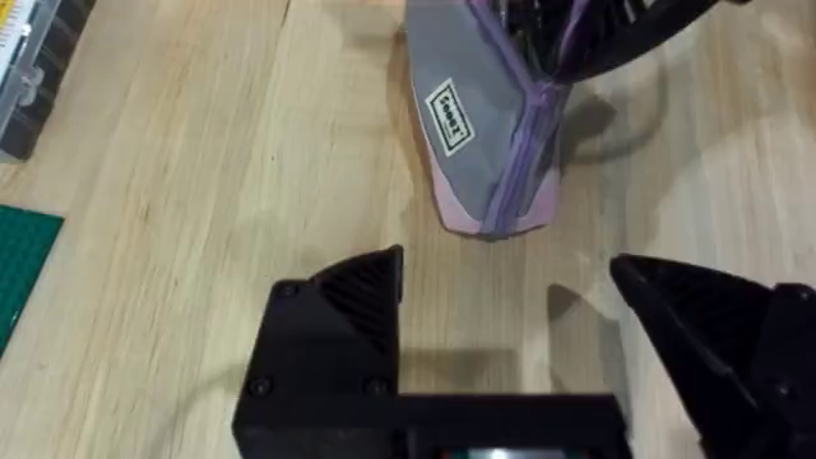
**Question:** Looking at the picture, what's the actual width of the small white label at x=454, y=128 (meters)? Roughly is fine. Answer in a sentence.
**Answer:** The width of the small white label at x=454, y=128 is 0.02 meters.

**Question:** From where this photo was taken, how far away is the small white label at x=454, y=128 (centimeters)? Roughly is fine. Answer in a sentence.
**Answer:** The range from the camera to the small white label at x=454, y=128 is 25 centimeters.

